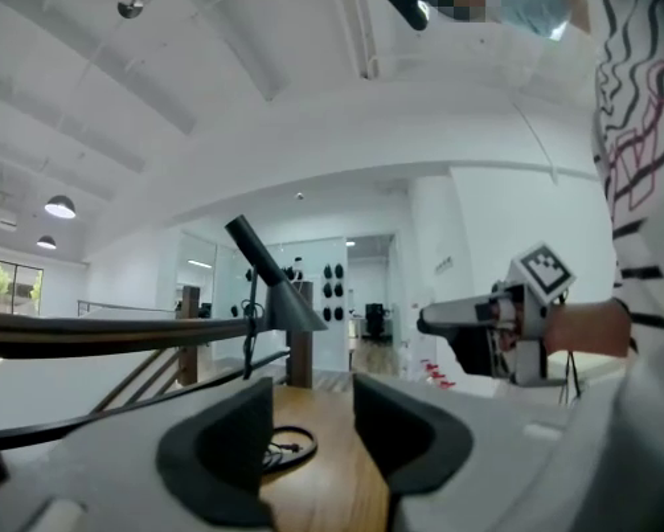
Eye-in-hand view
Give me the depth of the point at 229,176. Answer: Roughly 193.7 centimeters
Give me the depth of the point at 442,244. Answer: Roughly 194.9 centimeters
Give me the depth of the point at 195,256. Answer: Roughly 363.5 centimeters
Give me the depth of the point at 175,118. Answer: Roughly 202.2 centimeters
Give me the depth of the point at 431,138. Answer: Roughly 150.5 centimeters
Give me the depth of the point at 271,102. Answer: Roughly 211.6 centimeters
